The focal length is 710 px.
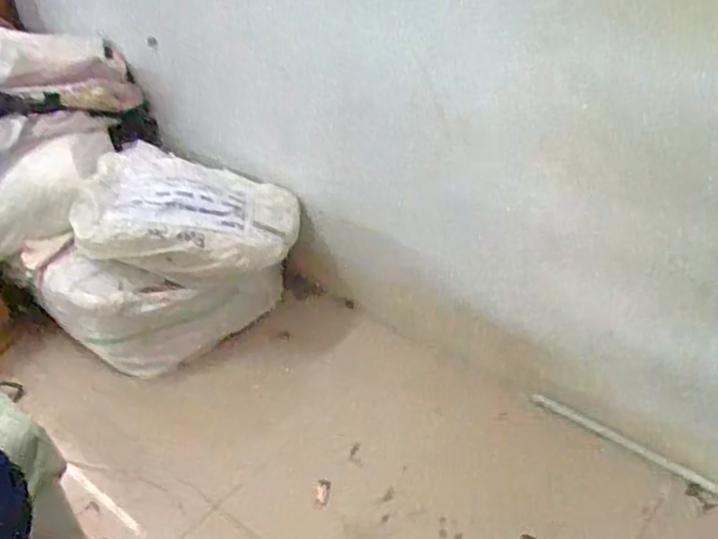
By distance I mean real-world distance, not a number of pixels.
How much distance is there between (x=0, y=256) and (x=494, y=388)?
1034 millimetres

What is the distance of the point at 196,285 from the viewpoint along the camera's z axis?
54.78 inches

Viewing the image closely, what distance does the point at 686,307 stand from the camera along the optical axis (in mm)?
1168

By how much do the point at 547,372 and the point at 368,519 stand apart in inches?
17.69

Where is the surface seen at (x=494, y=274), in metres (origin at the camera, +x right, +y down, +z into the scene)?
(0.270, 0.010, 1.415)

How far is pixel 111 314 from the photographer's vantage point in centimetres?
136.1

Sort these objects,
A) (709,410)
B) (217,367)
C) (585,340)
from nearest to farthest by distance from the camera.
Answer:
(709,410)
(585,340)
(217,367)

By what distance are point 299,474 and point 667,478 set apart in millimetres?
644

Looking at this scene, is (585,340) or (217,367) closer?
(585,340)

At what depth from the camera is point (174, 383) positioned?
144.7 centimetres

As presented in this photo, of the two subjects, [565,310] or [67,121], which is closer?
[565,310]

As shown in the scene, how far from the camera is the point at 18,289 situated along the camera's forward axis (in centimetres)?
144.9

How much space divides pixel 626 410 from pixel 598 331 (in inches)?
5.98

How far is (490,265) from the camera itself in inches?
55.51

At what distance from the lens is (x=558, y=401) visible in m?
1.372

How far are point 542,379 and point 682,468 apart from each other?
28.7 centimetres

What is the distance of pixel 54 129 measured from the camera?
146.2 cm

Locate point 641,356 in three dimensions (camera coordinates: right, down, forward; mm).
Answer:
(501, 153, 1259)

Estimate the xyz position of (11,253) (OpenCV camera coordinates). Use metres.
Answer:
(-0.701, -0.031, 1.436)

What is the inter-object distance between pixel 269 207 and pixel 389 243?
26.7cm

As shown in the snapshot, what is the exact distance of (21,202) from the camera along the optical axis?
1416 millimetres

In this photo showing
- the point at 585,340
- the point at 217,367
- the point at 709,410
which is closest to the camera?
the point at 709,410
